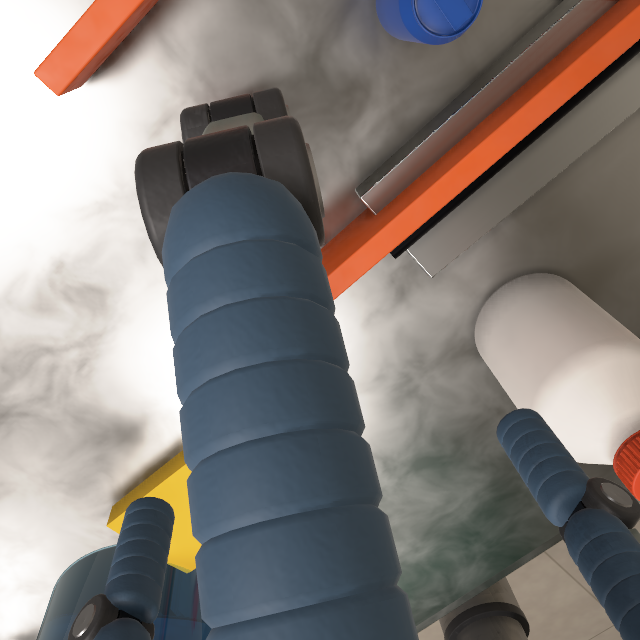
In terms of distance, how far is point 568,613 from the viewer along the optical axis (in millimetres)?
2224

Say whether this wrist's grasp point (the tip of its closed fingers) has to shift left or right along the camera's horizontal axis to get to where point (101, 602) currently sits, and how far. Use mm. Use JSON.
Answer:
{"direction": "left", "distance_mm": 56}

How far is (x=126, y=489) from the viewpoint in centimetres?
61.3

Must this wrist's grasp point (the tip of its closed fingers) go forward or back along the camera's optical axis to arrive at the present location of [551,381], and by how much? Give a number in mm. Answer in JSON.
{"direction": "forward", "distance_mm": 257}

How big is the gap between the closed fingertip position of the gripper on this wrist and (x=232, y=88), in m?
0.339

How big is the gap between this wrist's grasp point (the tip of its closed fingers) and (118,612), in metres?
0.082

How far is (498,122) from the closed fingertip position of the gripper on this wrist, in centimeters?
32.9

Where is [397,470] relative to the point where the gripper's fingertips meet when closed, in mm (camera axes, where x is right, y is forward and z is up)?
(89, 469, -149)

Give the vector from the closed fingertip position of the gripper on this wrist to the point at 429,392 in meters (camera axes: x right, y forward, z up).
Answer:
(0.116, 0.424, -0.057)

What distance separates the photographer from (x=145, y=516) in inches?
7.07

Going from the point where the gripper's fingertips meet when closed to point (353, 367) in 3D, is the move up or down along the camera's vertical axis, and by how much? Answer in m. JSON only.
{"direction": "down", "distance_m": 0.029}

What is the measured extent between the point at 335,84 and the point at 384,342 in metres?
0.240

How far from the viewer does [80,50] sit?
36.8 centimetres

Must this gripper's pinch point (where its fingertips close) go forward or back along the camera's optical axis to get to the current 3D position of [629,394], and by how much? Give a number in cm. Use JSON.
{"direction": "forward", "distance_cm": 23.2}

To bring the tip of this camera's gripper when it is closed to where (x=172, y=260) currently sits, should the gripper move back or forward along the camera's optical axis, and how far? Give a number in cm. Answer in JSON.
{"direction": "back", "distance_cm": 12.1}

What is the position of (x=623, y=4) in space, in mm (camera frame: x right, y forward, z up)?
(215, 412, 224)

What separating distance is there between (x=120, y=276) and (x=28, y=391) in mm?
151

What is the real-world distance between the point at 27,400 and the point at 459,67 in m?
0.483

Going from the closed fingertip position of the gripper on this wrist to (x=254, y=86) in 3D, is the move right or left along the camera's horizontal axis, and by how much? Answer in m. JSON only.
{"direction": "left", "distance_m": 0.048}

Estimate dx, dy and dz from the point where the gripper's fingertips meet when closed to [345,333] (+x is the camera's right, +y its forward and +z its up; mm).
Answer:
(27, 380, 5)
